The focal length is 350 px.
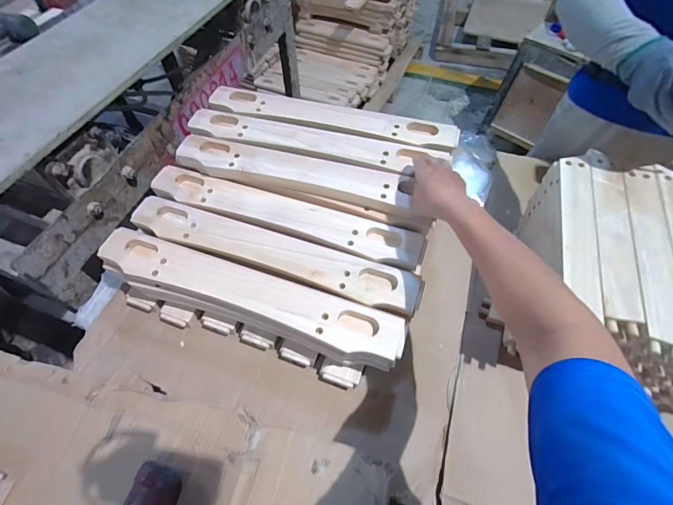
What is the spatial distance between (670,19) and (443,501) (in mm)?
760

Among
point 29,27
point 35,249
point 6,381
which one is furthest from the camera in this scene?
point 29,27

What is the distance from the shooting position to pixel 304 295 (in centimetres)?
50.7

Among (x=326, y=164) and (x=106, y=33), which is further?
(x=106, y=33)

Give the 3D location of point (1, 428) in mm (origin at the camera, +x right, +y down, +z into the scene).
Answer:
(-405, 213, 427)

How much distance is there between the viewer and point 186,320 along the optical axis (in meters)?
0.590

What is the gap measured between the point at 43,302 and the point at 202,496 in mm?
982

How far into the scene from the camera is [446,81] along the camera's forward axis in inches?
81.36

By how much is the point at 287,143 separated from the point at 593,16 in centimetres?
51.0

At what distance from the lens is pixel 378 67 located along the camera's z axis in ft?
5.785

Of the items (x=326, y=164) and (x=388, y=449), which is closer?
(x=388, y=449)

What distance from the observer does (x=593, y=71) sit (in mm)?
687

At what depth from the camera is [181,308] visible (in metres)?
0.592

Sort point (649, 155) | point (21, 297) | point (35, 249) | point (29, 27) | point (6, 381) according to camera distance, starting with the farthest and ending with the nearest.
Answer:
1. point (21, 297)
2. point (29, 27)
3. point (649, 155)
4. point (35, 249)
5. point (6, 381)

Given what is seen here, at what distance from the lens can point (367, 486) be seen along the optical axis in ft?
1.296

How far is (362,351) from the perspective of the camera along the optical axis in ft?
1.534

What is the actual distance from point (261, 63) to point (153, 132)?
1342 mm

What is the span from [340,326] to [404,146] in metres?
0.335

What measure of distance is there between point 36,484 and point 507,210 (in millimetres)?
828

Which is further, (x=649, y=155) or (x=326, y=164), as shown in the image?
(x=649, y=155)

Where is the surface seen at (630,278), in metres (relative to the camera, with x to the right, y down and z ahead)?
(0.354, 0.031, 0.425)

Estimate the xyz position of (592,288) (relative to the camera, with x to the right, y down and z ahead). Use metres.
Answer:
(0.306, 0.043, 0.421)

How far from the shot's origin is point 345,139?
0.638 m
